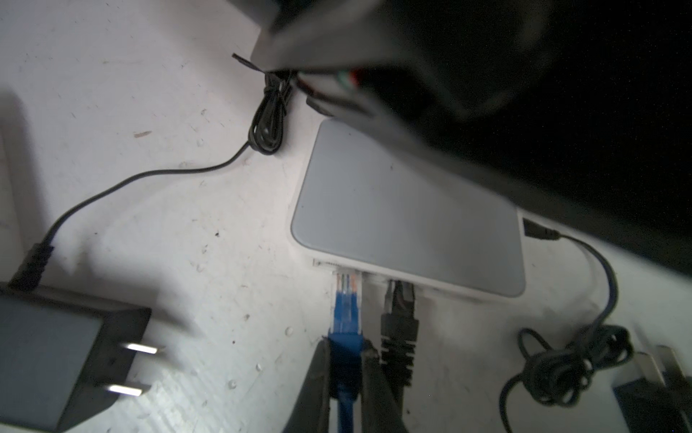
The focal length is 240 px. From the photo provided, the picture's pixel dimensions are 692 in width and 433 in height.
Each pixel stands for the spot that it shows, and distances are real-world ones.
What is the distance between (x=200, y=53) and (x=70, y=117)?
0.074 m

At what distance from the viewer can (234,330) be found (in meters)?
0.109

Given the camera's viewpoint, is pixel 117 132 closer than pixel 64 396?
No

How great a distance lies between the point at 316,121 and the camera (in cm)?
14.4

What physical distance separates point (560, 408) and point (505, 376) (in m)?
0.029

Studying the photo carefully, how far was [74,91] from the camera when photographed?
5.19 inches

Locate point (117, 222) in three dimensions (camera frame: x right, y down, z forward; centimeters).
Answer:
(-10.8, 0.4, 11.5)

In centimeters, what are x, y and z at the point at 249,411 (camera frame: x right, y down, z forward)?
(-4.0, 7.7, 10.1)

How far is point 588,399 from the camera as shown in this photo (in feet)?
0.390

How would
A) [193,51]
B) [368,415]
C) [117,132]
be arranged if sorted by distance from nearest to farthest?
1. [368,415]
2. [117,132]
3. [193,51]

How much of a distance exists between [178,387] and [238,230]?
0.065m

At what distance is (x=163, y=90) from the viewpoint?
138 millimetres

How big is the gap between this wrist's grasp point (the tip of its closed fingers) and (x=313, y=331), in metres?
0.023

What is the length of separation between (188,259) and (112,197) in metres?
0.048

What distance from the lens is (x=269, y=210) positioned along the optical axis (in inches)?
4.95

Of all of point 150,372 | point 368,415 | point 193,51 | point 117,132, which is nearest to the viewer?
point 368,415

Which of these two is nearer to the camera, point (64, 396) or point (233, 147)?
point (64, 396)

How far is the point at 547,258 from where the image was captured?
13.7 cm

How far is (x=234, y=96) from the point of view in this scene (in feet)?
0.467

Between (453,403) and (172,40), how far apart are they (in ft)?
0.789

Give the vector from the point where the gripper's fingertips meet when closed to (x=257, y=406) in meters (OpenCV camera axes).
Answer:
(-0.036, 0.026, 0.008)

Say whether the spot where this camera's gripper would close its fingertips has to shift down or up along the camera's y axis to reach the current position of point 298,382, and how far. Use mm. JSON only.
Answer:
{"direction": "down", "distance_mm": 19}

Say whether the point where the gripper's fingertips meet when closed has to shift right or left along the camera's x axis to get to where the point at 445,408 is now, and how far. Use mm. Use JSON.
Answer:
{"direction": "right", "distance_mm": 47}

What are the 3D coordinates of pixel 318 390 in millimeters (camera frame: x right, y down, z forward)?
(-8, 47, 69)

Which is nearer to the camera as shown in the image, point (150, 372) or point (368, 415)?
point (368, 415)

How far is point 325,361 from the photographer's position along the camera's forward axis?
0.079 m

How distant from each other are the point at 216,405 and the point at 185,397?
13mm
